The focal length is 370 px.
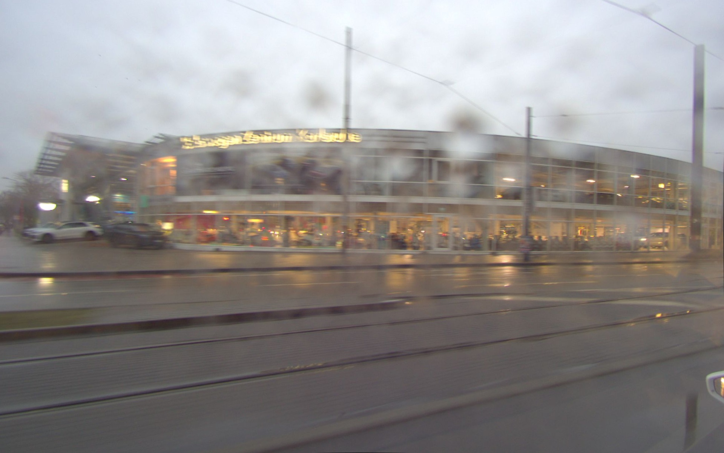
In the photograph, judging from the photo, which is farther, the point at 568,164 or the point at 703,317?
the point at 568,164

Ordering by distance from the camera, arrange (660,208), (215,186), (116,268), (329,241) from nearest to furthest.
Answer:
1. (116,268)
2. (329,241)
3. (215,186)
4. (660,208)

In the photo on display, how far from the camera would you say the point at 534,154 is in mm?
24638

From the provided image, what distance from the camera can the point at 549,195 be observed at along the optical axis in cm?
2623

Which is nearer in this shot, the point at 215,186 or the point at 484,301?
the point at 484,301

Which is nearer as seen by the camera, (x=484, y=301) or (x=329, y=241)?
(x=484, y=301)

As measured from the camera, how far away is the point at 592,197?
25.5 m

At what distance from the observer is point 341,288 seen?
72.4 feet

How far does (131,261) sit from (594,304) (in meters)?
16.7

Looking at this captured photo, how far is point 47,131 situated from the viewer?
80.0 feet

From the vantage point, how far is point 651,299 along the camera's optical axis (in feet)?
26.1

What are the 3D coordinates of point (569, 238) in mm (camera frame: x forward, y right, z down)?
(24855, 13686, 609)

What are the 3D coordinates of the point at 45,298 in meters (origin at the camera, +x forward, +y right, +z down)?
(7.78, -6.70, 1.38)

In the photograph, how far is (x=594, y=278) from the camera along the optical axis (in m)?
11.7

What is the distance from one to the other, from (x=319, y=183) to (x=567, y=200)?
16436 millimetres

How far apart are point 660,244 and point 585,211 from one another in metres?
7.36

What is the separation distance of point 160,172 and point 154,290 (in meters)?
25.7

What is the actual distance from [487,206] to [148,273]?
1941 centimetres

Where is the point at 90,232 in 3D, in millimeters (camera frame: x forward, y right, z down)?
(30155, -22273, 236)

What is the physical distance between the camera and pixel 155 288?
9.23 metres

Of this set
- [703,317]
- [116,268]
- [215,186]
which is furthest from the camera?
[215,186]

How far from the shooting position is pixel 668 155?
29.3 m

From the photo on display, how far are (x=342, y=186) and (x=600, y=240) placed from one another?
1942 cm
